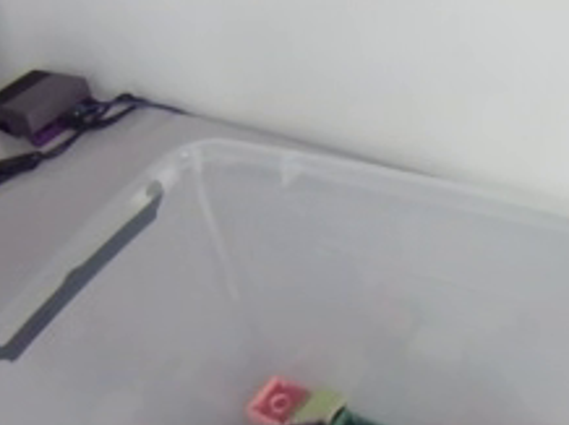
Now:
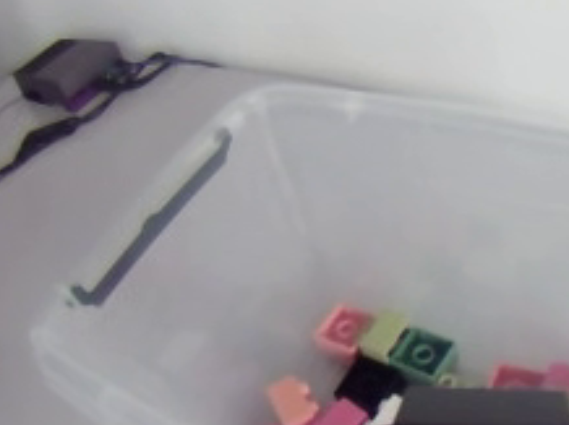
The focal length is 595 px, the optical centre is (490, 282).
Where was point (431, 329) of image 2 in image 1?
[365, 414]
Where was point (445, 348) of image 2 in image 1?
out of view
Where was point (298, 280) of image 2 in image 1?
[232, 348]
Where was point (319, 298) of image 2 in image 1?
[254, 369]
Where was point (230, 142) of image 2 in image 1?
[162, 197]
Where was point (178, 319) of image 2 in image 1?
[98, 382]
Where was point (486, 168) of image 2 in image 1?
[426, 242]
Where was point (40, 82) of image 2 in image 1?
[9, 112]
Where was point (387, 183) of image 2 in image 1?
[323, 253]
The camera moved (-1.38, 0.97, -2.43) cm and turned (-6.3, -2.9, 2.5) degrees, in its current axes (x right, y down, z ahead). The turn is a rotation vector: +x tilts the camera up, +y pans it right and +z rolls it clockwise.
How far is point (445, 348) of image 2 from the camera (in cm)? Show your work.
Same point in image 1: out of view, so can't triangulate
Depth ~ 36.8 cm
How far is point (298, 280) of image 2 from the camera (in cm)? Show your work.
Same point in image 1: (232, 348)
Lens distortion: too large to triangulate
Depth ~ 35.8 cm
